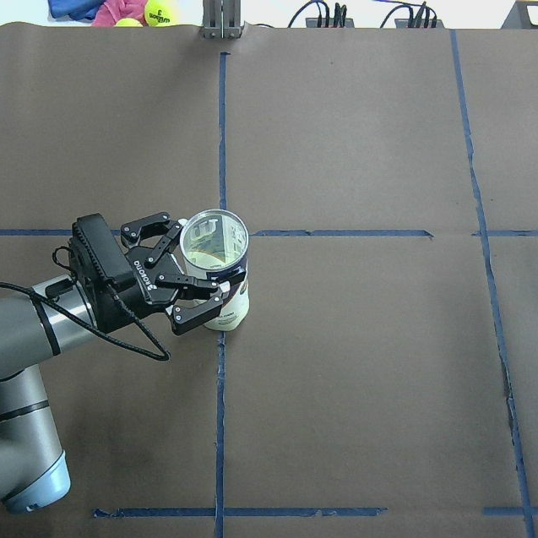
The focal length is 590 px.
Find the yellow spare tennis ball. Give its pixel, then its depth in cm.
(157, 13), 112.3 cm
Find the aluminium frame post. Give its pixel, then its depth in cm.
(220, 18), 98.8 cm
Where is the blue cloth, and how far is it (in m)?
(78, 10), 1.173 m
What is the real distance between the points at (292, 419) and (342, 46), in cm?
65.5
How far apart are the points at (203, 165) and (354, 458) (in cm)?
49.8
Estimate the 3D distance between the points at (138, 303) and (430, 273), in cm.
47.3
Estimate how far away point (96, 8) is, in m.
1.168
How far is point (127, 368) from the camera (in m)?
0.824
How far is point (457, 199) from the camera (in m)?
0.924
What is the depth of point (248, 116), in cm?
97.7
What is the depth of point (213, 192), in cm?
92.7
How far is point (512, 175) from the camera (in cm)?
93.6
